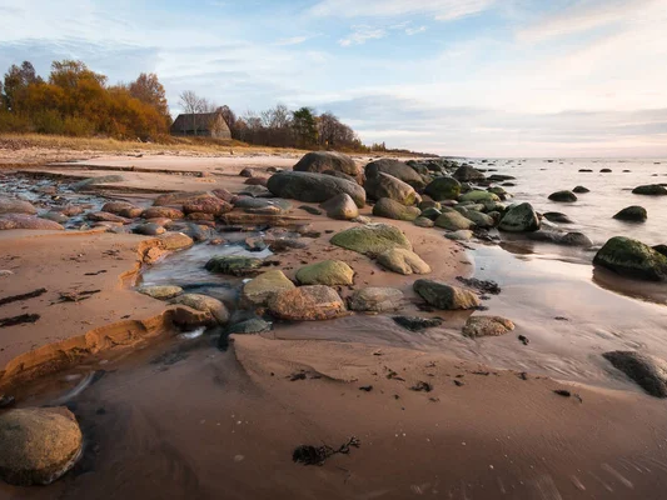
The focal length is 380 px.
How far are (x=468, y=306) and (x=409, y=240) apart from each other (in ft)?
7.63

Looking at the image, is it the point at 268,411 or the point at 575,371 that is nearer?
the point at 268,411

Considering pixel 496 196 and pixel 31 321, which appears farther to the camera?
pixel 496 196

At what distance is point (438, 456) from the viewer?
1676 millimetres

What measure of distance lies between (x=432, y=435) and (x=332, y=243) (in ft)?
11.4

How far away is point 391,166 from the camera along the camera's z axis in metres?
12.9

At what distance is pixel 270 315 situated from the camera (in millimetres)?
3070

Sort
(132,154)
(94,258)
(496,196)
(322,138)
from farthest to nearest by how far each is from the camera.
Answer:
(322,138)
(132,154)
(496,196)
(94,258)

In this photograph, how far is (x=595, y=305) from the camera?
148 inches

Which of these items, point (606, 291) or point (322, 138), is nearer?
point (606, 291)

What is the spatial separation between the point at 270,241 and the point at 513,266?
323 cm

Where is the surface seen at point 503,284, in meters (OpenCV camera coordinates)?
(1.89, 0.38, 4.27)

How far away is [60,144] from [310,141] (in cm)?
3562

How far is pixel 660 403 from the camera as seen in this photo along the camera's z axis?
2.15 meters

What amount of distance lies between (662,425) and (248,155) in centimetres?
2879

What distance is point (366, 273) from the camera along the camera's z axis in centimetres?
416

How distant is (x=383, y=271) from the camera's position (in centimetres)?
425

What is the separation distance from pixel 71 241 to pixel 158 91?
54.7 metres

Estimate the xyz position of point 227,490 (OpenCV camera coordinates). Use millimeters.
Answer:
(-408, 922, 1466)

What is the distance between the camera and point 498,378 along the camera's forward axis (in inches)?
91.1

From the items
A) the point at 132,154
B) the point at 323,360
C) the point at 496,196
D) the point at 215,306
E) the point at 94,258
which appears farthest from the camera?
the point at 132,154

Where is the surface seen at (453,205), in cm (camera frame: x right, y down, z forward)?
(330, -122, 1058)

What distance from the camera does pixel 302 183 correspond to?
8.46m
